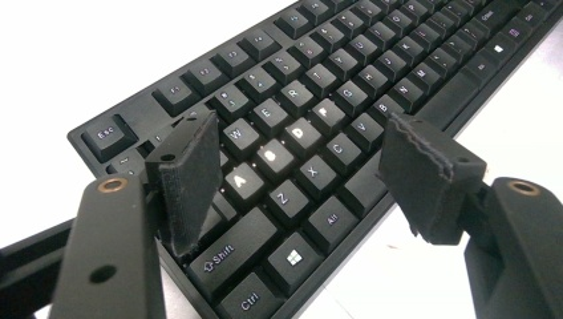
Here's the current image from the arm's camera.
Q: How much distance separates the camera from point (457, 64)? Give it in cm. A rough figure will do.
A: 18 centimetres
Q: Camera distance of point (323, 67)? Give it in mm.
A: 160 millimetres
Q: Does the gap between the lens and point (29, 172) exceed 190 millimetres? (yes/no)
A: no
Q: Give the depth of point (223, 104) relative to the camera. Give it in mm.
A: 143 millimetres
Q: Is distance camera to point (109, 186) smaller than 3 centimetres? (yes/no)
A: no
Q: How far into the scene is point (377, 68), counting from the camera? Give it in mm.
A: 170 millimetres
